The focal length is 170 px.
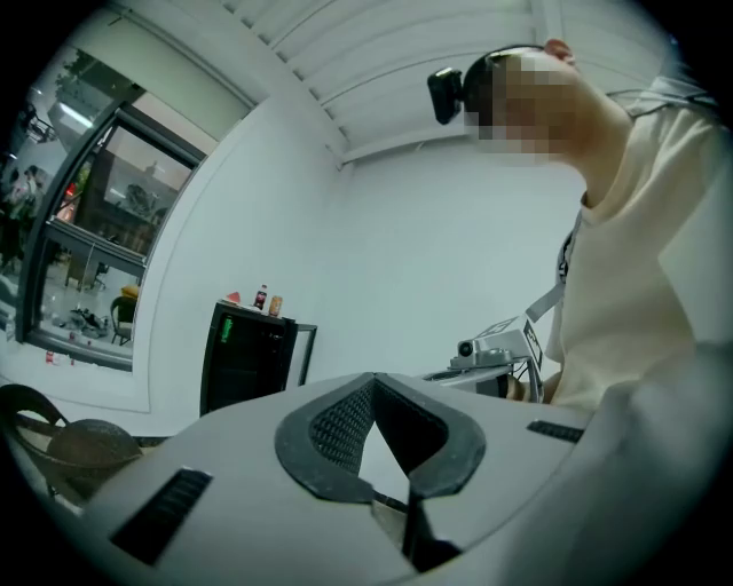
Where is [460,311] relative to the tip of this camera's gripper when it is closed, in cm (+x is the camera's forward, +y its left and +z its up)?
(74.3, -47.9, -5.8)

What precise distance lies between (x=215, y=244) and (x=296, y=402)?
118.4cm

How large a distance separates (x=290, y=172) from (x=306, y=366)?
1.50m

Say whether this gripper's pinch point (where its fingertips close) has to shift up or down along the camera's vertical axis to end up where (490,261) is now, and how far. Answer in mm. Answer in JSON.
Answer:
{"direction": "up", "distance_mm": 219}

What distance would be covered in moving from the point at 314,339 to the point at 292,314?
0.956 feet

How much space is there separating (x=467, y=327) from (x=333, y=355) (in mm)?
819

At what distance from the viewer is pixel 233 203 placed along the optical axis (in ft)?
2.80

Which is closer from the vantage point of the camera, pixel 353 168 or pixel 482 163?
pixel 482 163

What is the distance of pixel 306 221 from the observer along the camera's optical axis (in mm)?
1386

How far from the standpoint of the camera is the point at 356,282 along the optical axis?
3.841 ft

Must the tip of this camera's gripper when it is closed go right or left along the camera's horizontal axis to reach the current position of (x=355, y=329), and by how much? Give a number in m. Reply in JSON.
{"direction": "left", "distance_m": 0.092}

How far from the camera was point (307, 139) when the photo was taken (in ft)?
4.05

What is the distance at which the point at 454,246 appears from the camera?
96.7 cm

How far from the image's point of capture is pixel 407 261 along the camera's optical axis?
1066 mm

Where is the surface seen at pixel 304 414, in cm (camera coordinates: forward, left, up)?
(6.2, 2.8, -5.3)

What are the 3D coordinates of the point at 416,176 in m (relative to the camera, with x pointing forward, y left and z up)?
(1.239, -0.385, 0.934)

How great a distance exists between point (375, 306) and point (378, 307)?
24 mm

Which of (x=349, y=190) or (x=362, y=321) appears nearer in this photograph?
(x=362, y=321)

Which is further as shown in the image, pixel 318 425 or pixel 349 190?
pixel 349 190

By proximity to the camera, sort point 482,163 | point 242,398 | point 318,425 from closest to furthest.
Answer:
point 318,425, point 242,398, point 482,163

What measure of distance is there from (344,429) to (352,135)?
2.17 metres

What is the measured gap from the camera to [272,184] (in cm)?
106.7

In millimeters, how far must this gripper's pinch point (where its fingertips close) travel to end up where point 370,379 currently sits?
10

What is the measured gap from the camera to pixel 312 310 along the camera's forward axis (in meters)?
1.26

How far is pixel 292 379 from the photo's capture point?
1.03m

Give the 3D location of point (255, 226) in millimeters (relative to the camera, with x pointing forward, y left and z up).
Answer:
(1021, 771, 445)

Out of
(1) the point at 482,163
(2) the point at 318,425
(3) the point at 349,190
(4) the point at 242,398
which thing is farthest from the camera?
(3) the point at 349,190
